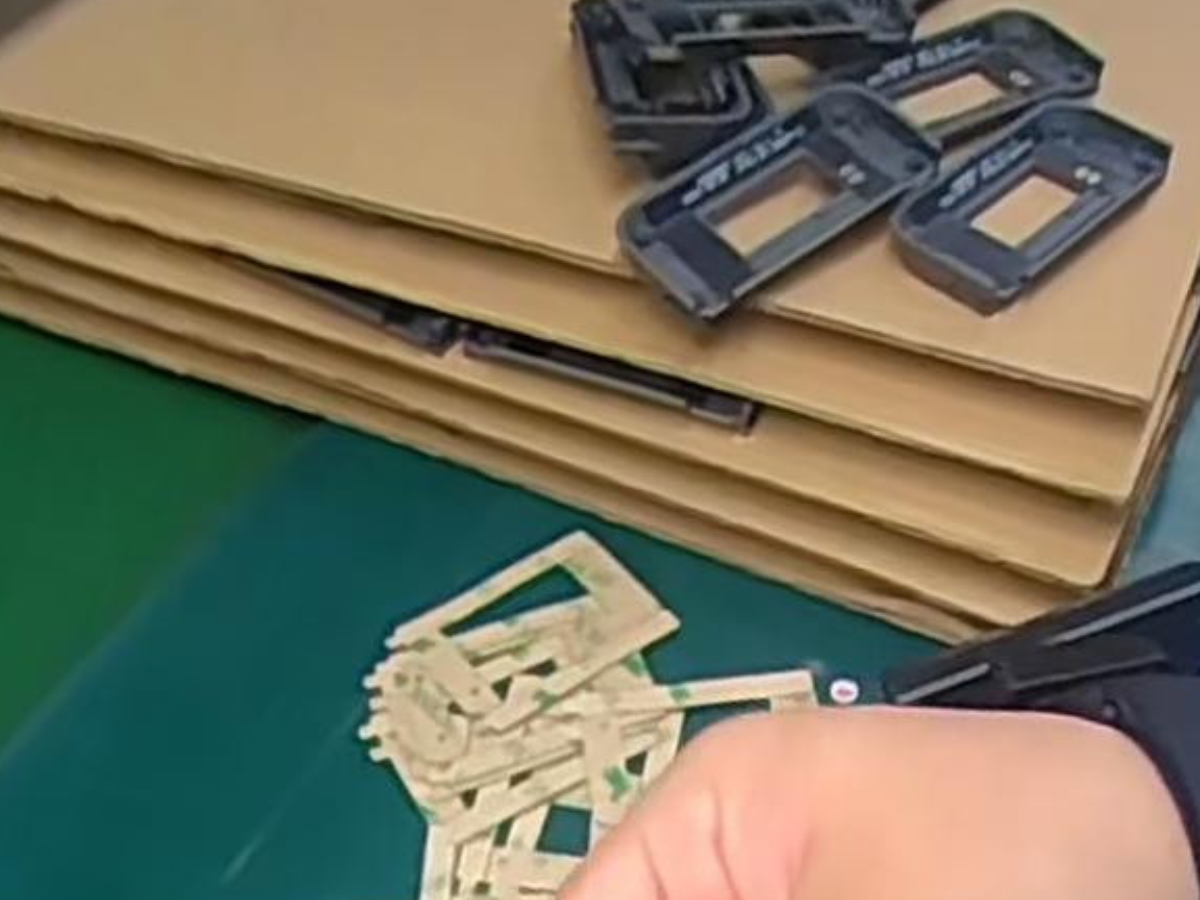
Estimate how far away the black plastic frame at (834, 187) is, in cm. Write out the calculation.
Edges: (645, 279), (901, 114)
Real span ≈ 7.1 cm
Span in pixels = √((901 − 645)² + (279 − 114)²) = 305 px
Focal length ≈ 1630 px
Depth = focal length × real span ÷ span in pixels = 1630 × 7.1 ÷ 305 = 37.9 cm
